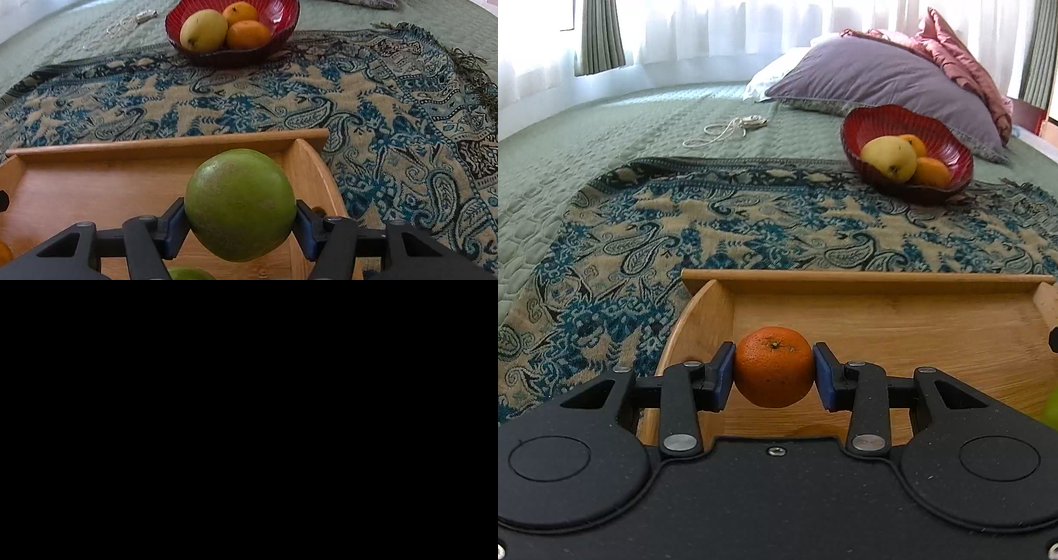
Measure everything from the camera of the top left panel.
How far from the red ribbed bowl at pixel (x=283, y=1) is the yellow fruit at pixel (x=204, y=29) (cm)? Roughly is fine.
I get 15 cm.

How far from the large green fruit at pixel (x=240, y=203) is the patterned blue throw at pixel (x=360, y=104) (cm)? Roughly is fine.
I get 24 cm.

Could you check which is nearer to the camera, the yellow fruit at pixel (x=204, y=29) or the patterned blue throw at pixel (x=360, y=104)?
It's the patterned blue throw.

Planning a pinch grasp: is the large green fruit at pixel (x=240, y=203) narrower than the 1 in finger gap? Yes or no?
No.

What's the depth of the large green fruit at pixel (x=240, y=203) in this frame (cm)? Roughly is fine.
I'd say 11 cm.

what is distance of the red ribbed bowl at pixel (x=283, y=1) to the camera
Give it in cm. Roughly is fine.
It's 43 cm away.

